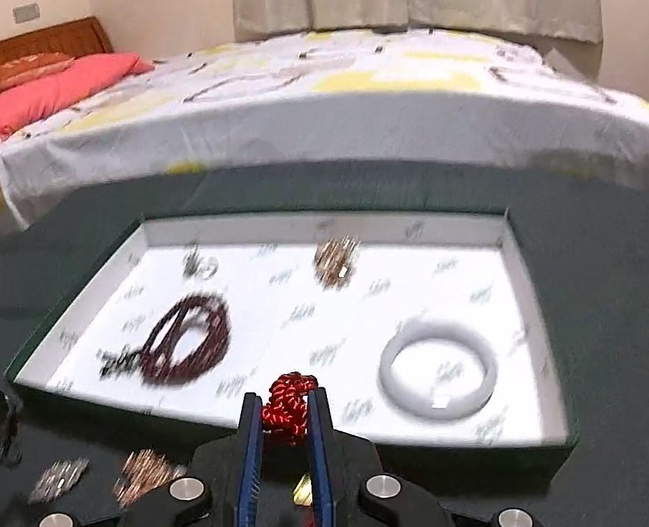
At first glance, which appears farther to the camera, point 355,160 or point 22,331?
point 355,160

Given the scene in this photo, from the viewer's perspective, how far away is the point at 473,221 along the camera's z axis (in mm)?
327

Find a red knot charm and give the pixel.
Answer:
(287, 404)

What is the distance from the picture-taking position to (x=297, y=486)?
0.183 m

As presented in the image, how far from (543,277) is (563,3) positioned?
1798 millimetres

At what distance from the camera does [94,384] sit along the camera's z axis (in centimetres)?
24.8

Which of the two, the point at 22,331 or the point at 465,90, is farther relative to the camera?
the point at 465,90

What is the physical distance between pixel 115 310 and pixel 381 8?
5.786ft

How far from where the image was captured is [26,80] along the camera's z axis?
1137 mm

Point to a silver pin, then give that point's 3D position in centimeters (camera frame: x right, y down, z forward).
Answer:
(62, 479), at (-14.4, 11.8, 18.2)

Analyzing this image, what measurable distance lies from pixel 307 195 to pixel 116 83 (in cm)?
135.7

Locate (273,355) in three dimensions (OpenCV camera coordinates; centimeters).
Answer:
(-3.1, 5.7, 26.1)

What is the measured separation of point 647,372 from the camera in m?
0.212

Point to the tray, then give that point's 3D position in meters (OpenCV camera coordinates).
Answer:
[562, 438], at (0.114, 0.079, 0.167)

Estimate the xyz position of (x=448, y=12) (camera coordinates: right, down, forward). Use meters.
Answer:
(0.546, -1.073, 1.545)

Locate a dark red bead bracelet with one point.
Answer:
(184, 342)

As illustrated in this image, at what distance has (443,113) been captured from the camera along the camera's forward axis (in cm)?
53.1

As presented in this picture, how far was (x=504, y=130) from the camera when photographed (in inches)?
20.38

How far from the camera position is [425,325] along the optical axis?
259mm

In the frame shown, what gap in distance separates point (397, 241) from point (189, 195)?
31.3cm

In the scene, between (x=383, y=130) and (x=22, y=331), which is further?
(x=383, y=130)

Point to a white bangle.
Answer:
(439, 370)
